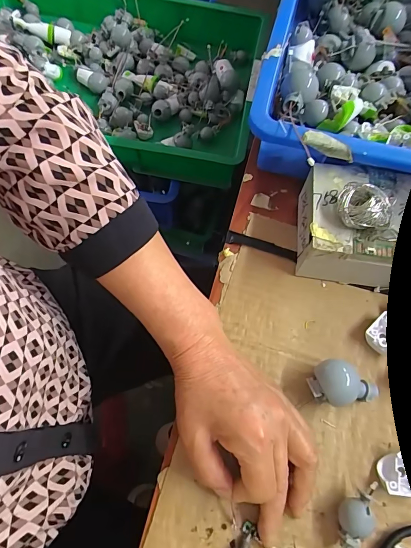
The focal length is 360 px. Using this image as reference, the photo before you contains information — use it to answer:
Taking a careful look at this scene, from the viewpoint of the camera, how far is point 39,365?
24.8 centimetres

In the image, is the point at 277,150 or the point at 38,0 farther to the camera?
the point at 38,0

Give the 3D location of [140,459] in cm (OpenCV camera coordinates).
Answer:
(-13.7, 38.9, 76.3)

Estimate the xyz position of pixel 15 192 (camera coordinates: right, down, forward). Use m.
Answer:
(-0.129, -0.055, 0.247)

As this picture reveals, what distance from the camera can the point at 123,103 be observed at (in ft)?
2.24

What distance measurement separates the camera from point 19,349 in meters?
0.22

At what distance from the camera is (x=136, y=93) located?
2.304 feet

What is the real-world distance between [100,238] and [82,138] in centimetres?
6.8

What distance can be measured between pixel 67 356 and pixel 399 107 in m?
0.40

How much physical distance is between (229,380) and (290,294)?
11.9 cm

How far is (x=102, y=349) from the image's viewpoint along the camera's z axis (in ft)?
1.42

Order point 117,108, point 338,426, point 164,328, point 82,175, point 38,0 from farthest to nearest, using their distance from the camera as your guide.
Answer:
point 38,0
point 117,108
point 338,426
point 164,328
point 82,175

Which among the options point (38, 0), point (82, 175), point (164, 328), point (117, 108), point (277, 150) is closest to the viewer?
point (82, 175)

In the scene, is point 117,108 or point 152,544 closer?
point 152,544

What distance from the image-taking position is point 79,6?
742mm

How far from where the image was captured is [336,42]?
0.43m

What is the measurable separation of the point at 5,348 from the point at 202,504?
0.19 metres

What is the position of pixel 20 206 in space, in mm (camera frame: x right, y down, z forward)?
(-128, -47, 253)

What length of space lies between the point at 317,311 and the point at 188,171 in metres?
0.36

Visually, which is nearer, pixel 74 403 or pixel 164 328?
pixel 164 328

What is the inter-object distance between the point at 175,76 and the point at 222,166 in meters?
0.26

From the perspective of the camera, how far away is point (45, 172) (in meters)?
0.23

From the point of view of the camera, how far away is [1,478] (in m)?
0.21
